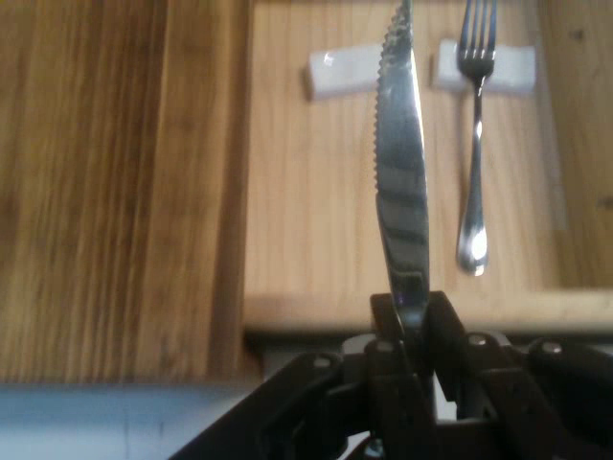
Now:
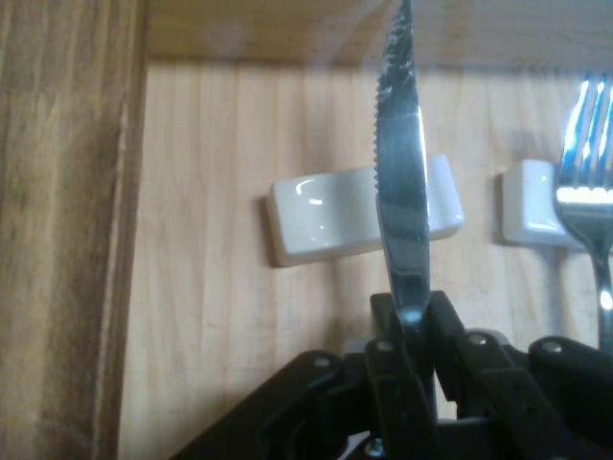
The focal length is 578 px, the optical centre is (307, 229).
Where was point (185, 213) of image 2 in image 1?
[263, 78]
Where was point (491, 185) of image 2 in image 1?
[428, 61]
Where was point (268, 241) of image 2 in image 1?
[306, 91]
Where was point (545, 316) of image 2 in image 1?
[453, 125]
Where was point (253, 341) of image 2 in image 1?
[299, 138]
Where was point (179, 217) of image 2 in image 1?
[260, 80]
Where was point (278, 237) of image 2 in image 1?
[311, 85]
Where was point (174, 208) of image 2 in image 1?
[257, 75]
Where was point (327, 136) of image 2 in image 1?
[338, 38]
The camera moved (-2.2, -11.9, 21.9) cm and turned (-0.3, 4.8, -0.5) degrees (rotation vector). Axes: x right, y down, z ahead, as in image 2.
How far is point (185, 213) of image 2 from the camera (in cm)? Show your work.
In image 1: (263, 78)
Lens distortion: small
Without the rotation = (263, 78) rotated by (0.3, -4.8, 0.5) degrees = (215, 73)
Shift in y = 73 - 213 = -140 px
Pixels from centre = 73 - 229 = -156 px
Depth = (focal length · move down - pixels from centre · move ahead) / shift = (578 · (-11.9) - (-156) · 21.9) / (-140) = (-6878.2 - (-3416.4)) / (-140) = -3461.8 / (-140) = 24.7 cm
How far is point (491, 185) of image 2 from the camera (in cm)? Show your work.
In image 1: (428, 61)
Lens distortion: small
Without the rotation = (428, 61) rotated by (0.3, -4.8, 0.5) degrees = (380, 61)
Shift in y = 61 - 185 = -124 px
Pixels from centre = 61 - 229 = -168 px
Depth = (focal length · move down - pixels from centre · move ahead) / shift = (578 · (-11.9) - (-168) · 21.9) / (-124) = (-6878.2 - (-3679.2)) / (-124) = -3199 / (-124) = 25.8 cm
